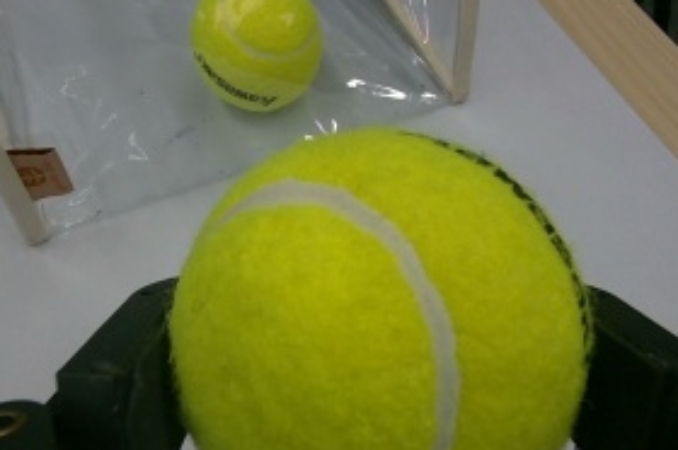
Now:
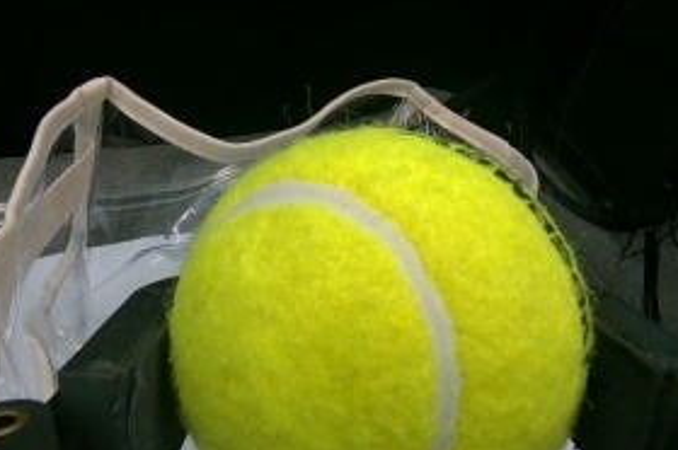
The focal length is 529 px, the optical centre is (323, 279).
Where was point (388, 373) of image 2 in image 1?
moved
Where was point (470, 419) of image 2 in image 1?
moved
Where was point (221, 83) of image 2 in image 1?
out of view
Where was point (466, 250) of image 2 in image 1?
moved
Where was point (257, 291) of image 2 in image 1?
moved
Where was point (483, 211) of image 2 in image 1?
moved
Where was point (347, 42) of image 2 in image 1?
out of view
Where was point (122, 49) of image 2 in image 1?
out of view
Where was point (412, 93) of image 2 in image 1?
out of view
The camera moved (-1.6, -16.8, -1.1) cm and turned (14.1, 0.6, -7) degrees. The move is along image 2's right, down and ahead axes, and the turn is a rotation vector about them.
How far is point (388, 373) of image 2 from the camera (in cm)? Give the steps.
In image 1: it moved, so can't triangulate
Depth ≈ 6.2 cm
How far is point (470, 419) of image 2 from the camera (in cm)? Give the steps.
In image 1: it moved, so can't triangulate
Depth ≈ 6.5 cm
